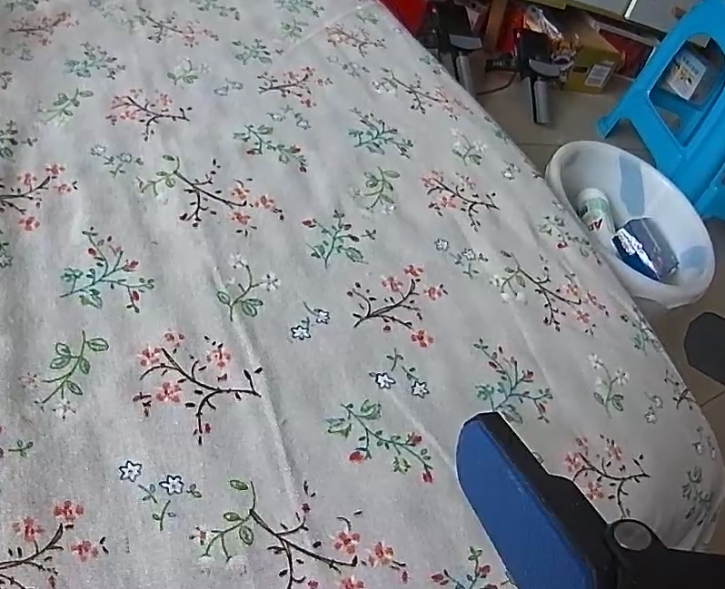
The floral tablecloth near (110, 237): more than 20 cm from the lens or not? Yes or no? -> yes
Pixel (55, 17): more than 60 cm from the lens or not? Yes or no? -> no
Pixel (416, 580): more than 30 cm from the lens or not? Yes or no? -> no
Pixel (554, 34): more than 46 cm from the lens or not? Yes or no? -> yes
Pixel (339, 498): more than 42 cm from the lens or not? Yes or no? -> no
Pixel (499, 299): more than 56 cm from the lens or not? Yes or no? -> no
